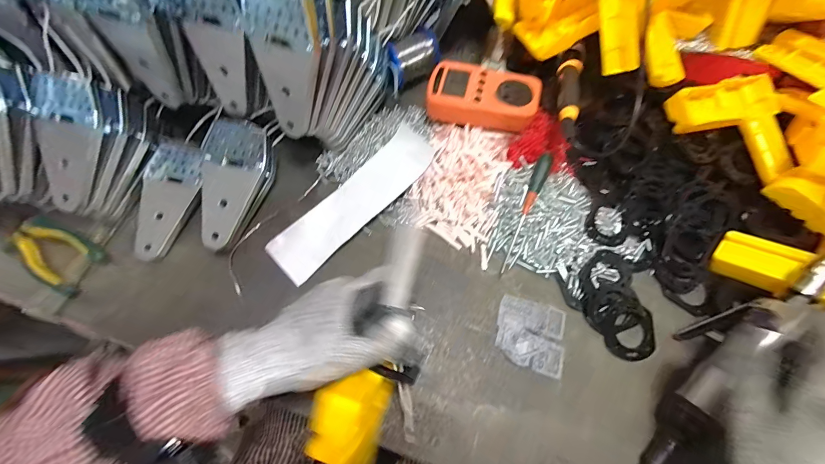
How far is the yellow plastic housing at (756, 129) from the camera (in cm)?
39.3
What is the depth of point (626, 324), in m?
0.36
